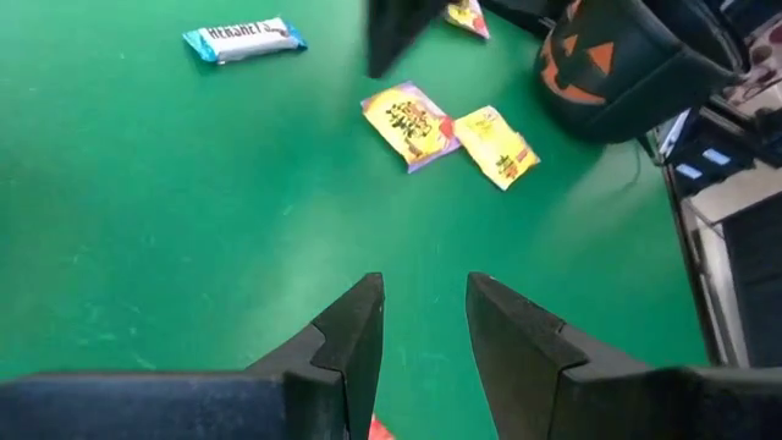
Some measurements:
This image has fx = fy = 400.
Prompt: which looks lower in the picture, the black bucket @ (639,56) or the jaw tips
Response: the jaw tips

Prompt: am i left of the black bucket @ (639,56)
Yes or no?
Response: yes

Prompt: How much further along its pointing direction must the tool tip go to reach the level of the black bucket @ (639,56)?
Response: 27.2 cm

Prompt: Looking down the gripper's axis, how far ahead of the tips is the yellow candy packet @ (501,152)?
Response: 27.8 cm

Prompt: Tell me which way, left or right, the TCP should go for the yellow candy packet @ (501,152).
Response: right

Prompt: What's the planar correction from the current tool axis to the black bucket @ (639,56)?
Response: right 20.1 cm / up 7.5 cm

